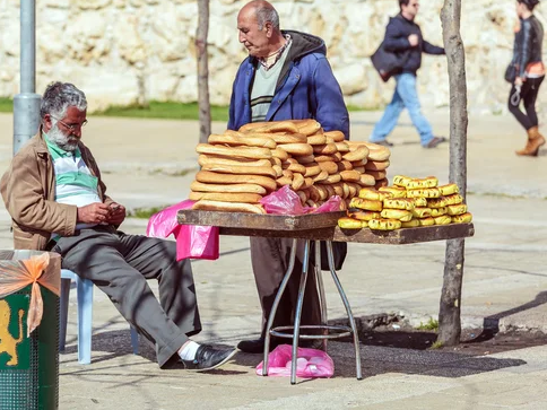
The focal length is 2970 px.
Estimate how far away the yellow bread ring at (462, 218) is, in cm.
1365.6
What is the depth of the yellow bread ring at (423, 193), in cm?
1331.2
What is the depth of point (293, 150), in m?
13.180
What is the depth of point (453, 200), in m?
13.621
